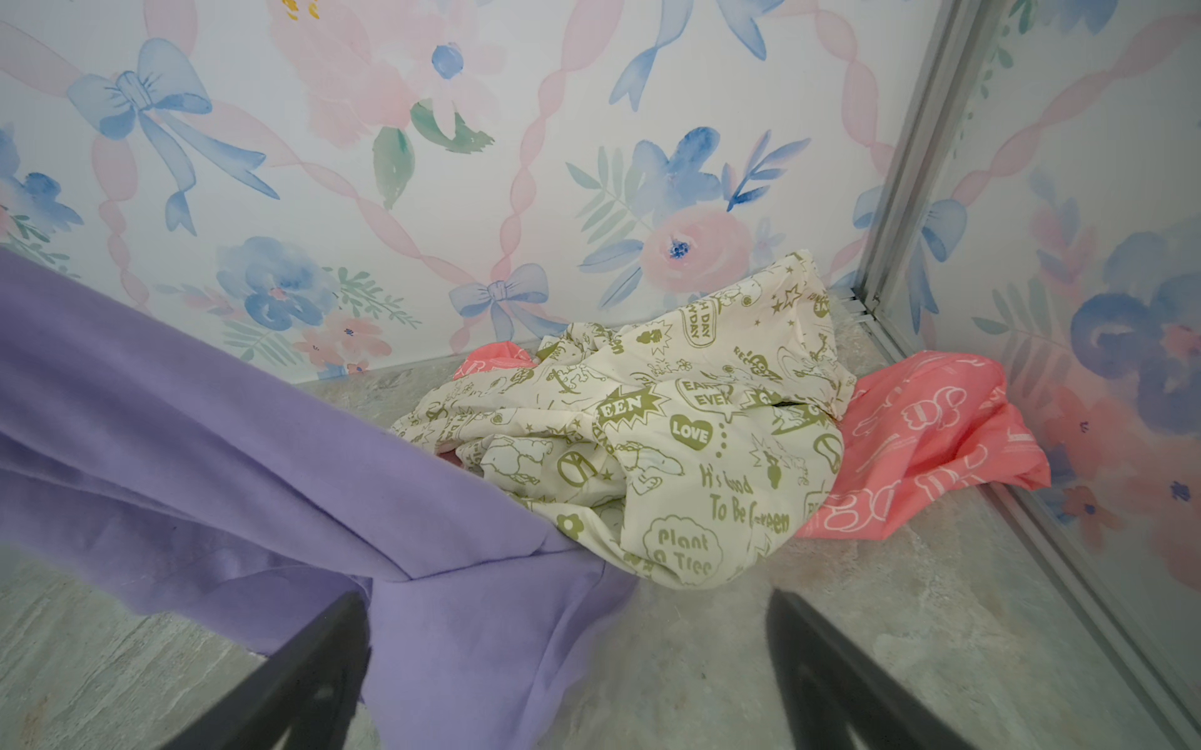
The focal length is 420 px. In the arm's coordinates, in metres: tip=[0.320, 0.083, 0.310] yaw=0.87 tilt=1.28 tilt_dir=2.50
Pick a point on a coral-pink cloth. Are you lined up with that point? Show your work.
Coral-pink cloth: pixel (936, 433)
Where the gripper would land if lowered vertically: below the picture
Offset right in the picture ~ 0.266 m
Offset up in the picture ~ 0.183 m
Picture right, in the arm's axes = (cos(yaw), sin(yaw)) = (cos(0.87), sin(0.87)) = (0.645, 0.764)
Picture up, in the arm's axes = (-sin(yaw), cos(yaw)) = (-0.764, 0.645)
Move = offset right * picture right + offset up * picture up = 0.266 * (0.645, 0.764) + 0.183 * (-0.764, 0.645) = (0.032, 0.321) m
New position = tip + move = (0.320, 0.083) + (0.032, 0.321) = (0.352, 0.404) m
Distance to move = sqrt(0.032**2 + 0.321**2) = 0.323 m
Lined up (within 0.02 m)? 0.323 >= 0.02, so no
